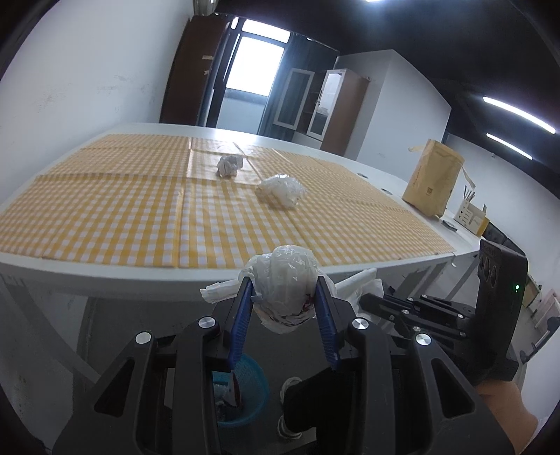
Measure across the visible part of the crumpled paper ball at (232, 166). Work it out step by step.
True span ≈ 6.5 cm
Edge pixels: (216, 166), (243, 166)
Span in pixels = 243 - 216 = 27 px
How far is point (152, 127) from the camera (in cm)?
83.9
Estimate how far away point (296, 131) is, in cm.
320.1
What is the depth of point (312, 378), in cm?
53.6
